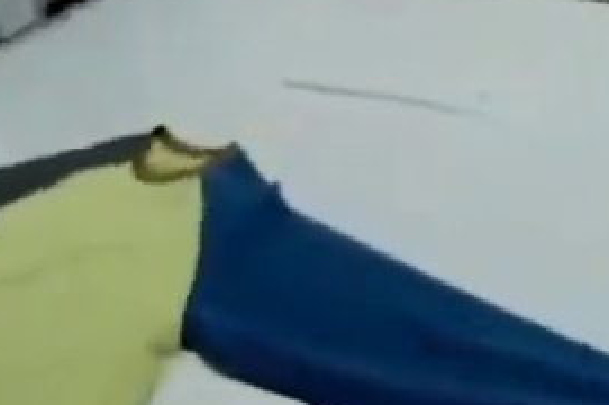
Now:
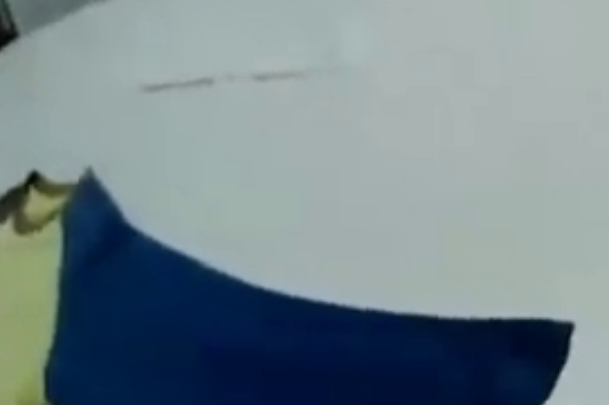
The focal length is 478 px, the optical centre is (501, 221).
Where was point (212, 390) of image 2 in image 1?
[398, 363]
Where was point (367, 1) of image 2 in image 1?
[505, 56]
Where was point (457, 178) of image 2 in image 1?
[607, 231]
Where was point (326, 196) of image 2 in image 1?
[496, 223]
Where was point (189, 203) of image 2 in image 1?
[354, 199]
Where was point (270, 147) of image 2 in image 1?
[435, 168]
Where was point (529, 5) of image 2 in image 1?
out of view
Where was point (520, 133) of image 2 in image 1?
out of view
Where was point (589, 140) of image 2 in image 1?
out of view
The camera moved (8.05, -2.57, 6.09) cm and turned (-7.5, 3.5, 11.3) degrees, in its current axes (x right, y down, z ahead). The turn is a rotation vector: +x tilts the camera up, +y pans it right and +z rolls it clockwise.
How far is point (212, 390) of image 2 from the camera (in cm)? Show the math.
In image 1: (398, 363)
Lens distortion: too large to triangulate
Estimated depth: about 18.6 cm
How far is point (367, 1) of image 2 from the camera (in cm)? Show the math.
In image 1: (505, 56)
Lens distortion: too large to triangulate
Estimated depth: about 52.3 cm
